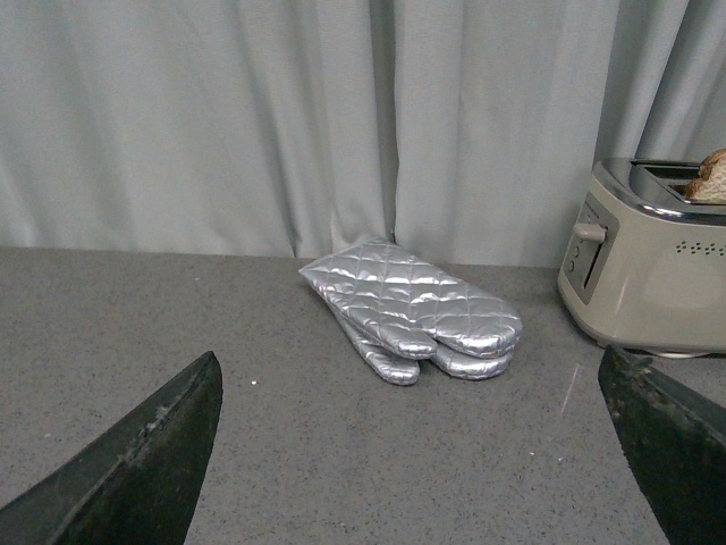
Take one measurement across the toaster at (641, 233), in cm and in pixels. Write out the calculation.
Actual size ≈ 22.7 cm
Opposite edges: (641, 160), (641, 349)
Size in pixels = 349 − 160 = 189 px
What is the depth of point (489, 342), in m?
0.48
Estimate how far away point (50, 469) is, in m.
0.38
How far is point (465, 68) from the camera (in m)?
0.55
